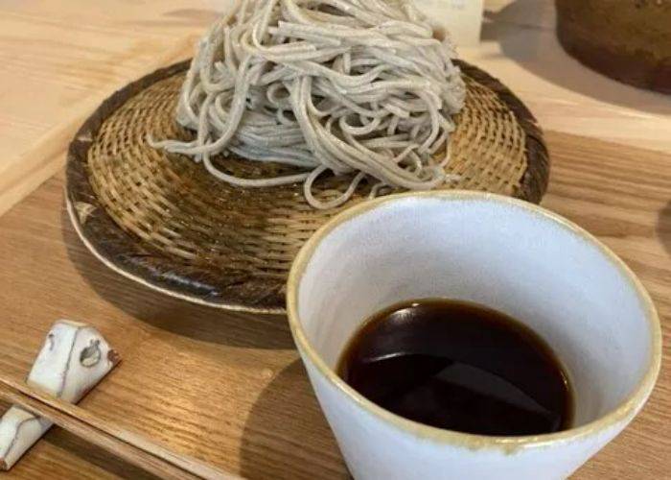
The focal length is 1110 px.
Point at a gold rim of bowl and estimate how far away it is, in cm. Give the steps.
Position in the image: (453, 435)
Endpoints: (287, 285), (655, 377)
Size in the image = sqrt((655 - 287)**2 + (377 - 285)**2) = 379 px
Physical size ~ 9.6 cm
Depth = focal length * physical size / size in the image = 1110 * 9.6 / 379 = 28.1 cm
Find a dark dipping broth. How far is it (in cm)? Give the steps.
Position in the image: (458, 369)
Endpoints: (349, 344), (571, 396)
Size in the image = sqrt((571 - 349)**2 + (396 - 344)**2) = 228 px
Physical size ~ 7.0 cm
Depth = focal length * physical size / size in the image = 1110 * 7.0 / 228 = 34.1 cm
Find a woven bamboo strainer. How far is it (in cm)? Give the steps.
Position in the image: (247, 224)
Endpoints: (71, 216), (546, 155)
Size in the image = sqrt((546 - 71)**2 + (216 - 155)**2) = 479 px
Physical size ~ 18.0 cm
Depth = focal length * physical size / size in the image = 1110 * 18.0 / 479 = 41.7 cm
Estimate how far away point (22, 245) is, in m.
0.436
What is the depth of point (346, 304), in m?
0.338
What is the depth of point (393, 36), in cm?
42.4
